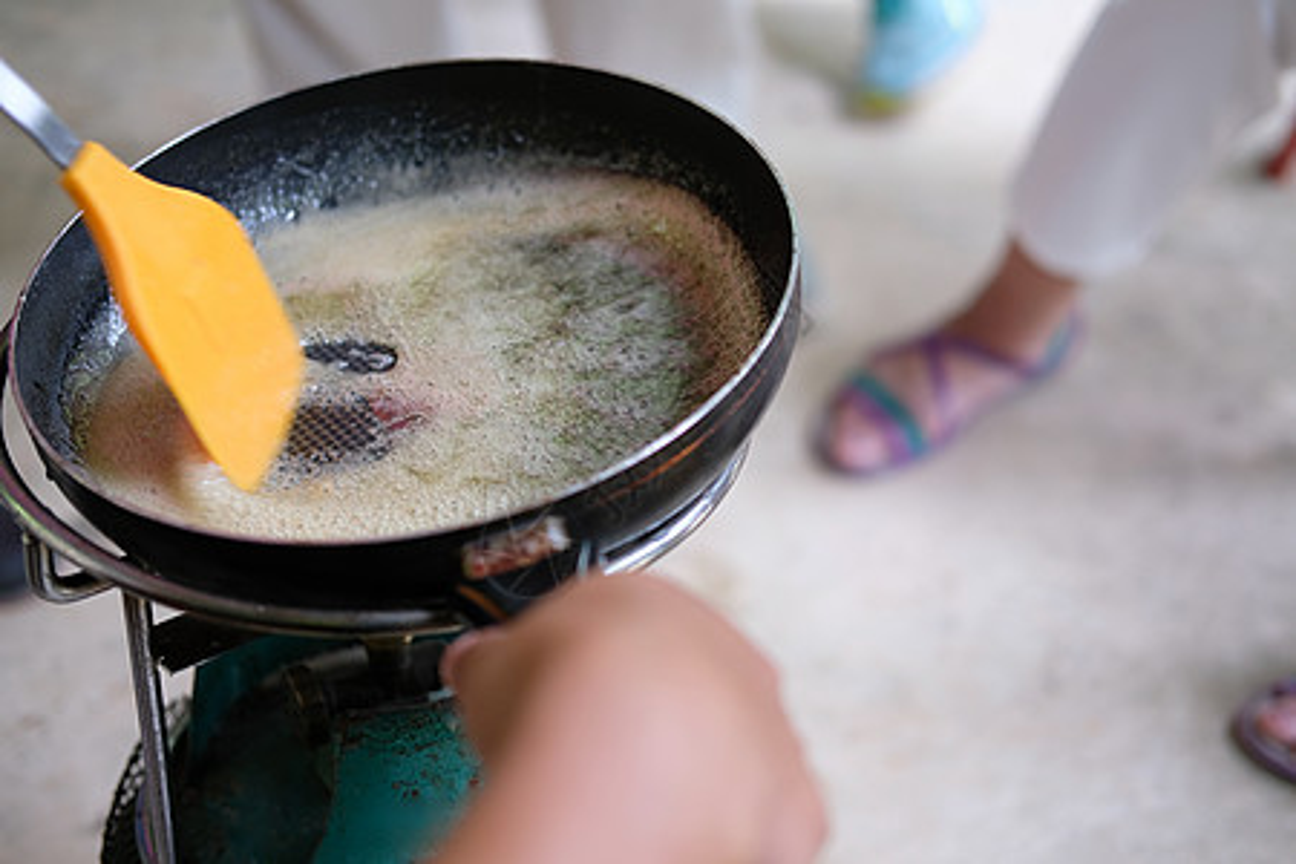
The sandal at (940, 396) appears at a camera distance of 1.5 m.
